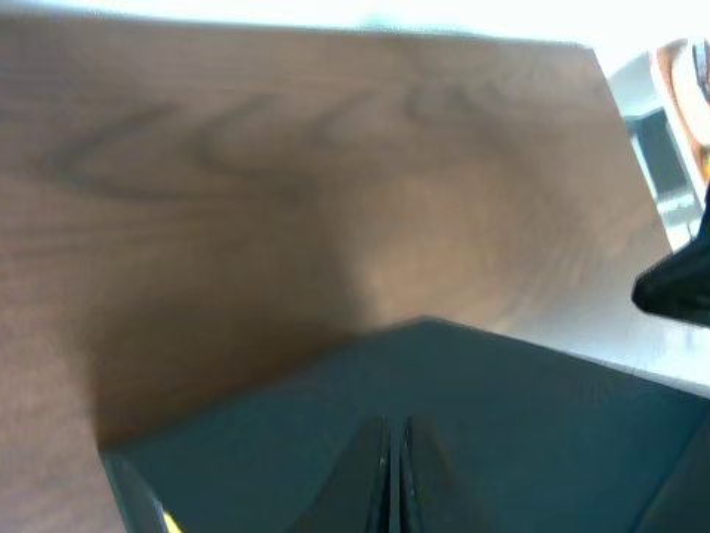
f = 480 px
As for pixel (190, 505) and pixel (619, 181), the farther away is pixel (619, 181).
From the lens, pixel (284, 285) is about 38 cm away.
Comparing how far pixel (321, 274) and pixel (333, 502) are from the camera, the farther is pixel (321, 274).
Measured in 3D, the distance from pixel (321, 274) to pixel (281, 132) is 13 cm.
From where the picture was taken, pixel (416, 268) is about 46 cm away.
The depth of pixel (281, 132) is 41 cm.
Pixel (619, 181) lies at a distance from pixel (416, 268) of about 51 cm.
